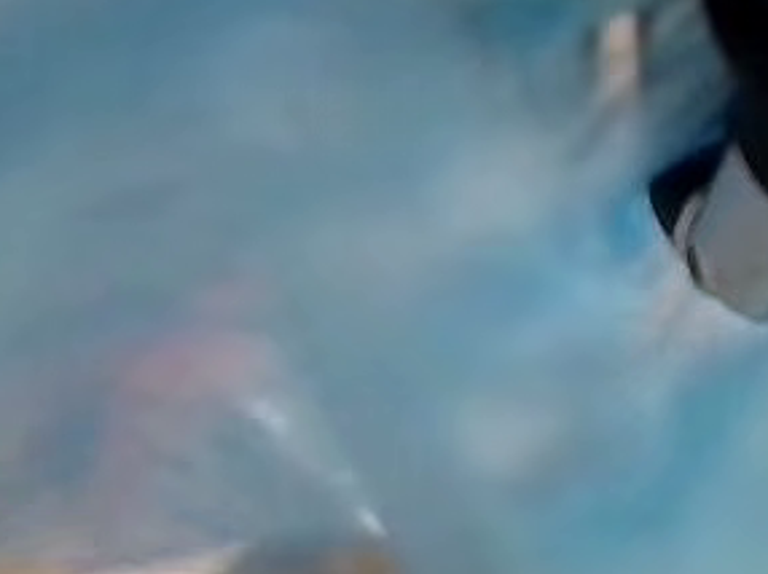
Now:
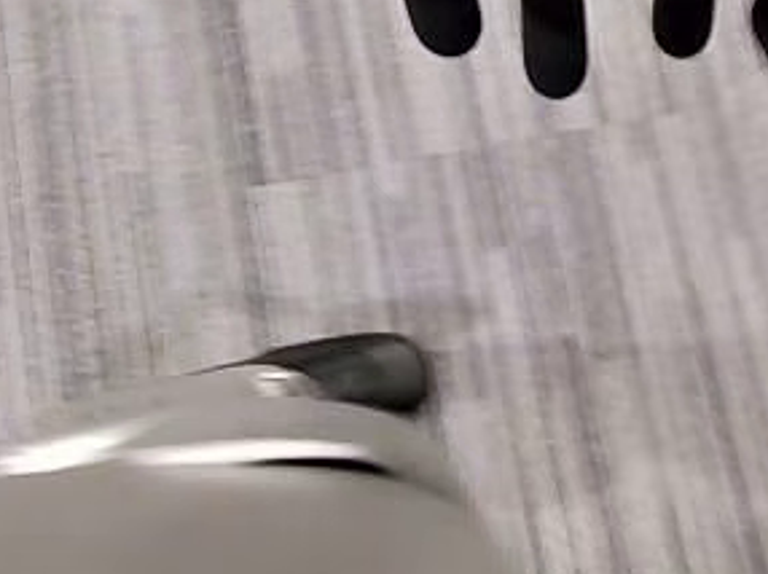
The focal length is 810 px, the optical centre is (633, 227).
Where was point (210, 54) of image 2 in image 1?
out of view
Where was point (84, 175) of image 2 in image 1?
out of view
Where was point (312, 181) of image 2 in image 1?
out of view
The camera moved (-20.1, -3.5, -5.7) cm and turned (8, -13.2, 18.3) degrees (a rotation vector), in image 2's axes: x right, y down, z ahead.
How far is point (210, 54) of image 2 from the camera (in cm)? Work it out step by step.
In image 1: out of view, so can't triangulate
Estimated depth ≈ 56.3 cm
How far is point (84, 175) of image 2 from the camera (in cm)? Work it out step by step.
In image 1: out of view, so can't triangulate
Estimated depth ≈ 53.7 cm
